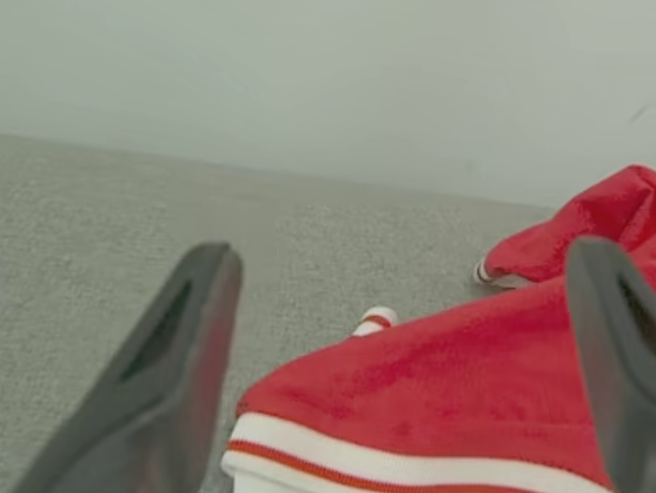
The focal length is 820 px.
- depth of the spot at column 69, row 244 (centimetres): 32.2
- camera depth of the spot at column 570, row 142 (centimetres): 62.7
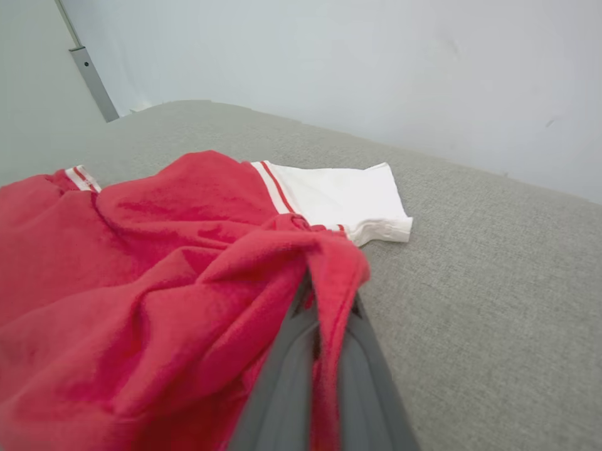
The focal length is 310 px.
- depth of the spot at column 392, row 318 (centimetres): 16.8
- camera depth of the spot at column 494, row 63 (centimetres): 38.2
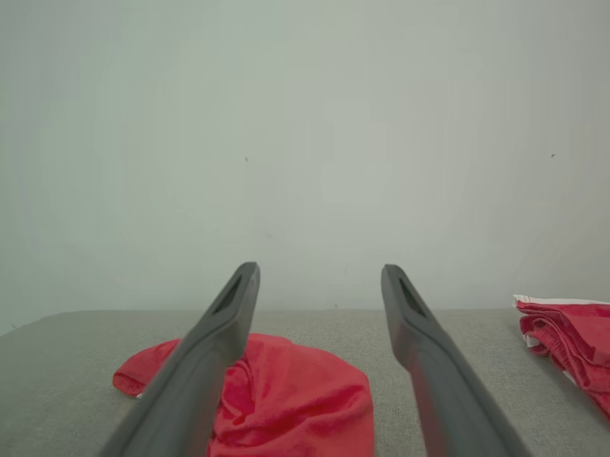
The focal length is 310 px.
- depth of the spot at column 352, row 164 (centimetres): 58.5
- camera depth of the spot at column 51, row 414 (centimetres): 31.0
